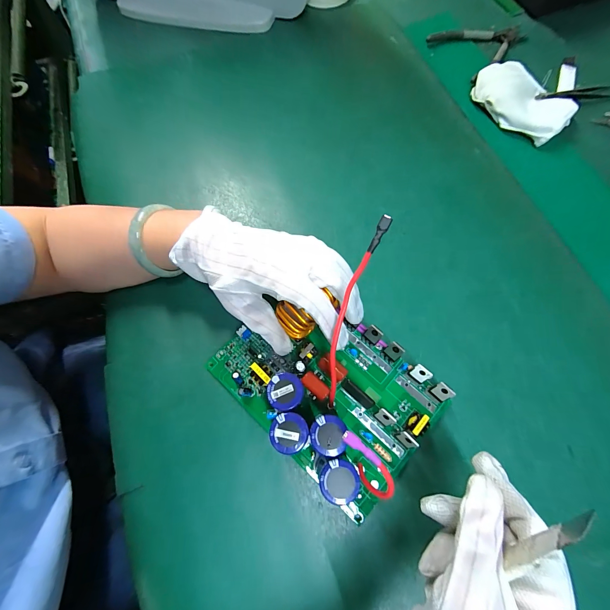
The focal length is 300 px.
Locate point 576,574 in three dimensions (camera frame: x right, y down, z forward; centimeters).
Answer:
(22.2, 22.0, 24.1)

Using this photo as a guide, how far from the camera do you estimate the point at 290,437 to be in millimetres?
226

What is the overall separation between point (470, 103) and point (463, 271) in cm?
26.0

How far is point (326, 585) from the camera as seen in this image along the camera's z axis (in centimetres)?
23.9

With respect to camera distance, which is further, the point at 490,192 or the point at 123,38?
the point at 123,38

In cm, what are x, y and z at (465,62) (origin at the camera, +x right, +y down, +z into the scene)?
(23.8, -35.9, 43.6)

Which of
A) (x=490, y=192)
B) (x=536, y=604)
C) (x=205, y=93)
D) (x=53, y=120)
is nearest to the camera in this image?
(x=536, y=604)

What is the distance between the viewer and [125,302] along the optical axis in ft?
1.05

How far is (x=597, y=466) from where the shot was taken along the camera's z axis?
0.859ft

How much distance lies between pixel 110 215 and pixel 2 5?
2.027 feet

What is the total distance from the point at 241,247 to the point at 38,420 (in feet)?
0.83

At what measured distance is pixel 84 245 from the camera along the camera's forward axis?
0.935ft

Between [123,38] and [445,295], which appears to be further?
[123,38]

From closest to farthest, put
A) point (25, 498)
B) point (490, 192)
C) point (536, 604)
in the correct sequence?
point (536, 604) < point (25, 498) < point (490, 192)

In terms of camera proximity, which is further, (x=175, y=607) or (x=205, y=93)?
(x=205, y=93)

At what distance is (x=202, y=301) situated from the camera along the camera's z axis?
0.32 metres

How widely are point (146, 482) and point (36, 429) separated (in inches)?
4.45

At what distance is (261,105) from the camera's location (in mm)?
429

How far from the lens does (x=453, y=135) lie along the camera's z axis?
38.6 centimetres

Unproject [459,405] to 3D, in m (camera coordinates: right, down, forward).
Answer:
(0.148, 0.096, 0.284)

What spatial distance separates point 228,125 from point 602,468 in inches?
22.61

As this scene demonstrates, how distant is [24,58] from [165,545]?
872mm

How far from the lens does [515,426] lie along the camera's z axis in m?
0.28
